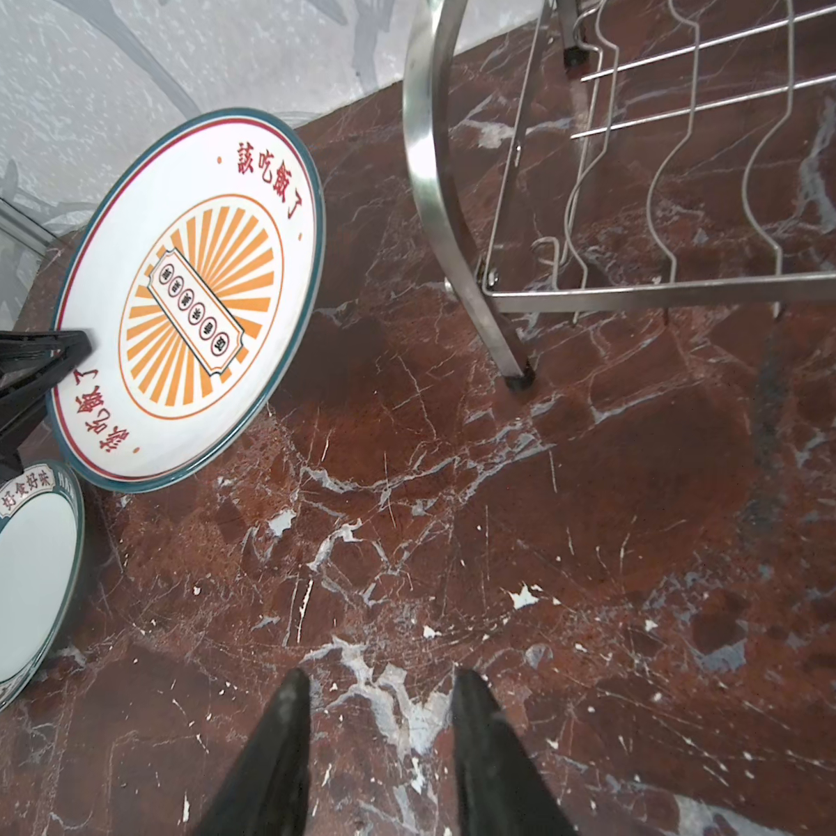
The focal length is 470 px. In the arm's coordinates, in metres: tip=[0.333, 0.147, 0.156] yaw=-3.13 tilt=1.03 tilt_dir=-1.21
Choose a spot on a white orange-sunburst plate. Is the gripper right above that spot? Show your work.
White orange-sunburst plate: pixel (218, 201)
Going straight down, the gripper lands at: (532, 681)
Offset right in the image ≈ -0.113 m
Offset up in the image ≈ 0.228 m
Image right, in the arm's axes = (cos(yaw), sin(yaw)) = (cos(-3.13), sin(-3.13)) = (-1.000, -0.012)
Image up, in the arm's axes = (-sin(yaw), cos(yaw)) = (0.012, -1.000)
Move = offset right × image right + offset up × image up = -0.113 × (-1.000, -0.012) + 0.228 × (0.012, -1.000) = (0.116, -0.227) m
Target = tip + move = (0.333, 0.147) + (0.116, -0.227) = (0.449, -0.080) m
Distance to move = √(0.116² + (-0.227)²) = 0.255 m
Lined up (within 0.02 m)? 0.255 ≥ 0.02, so no
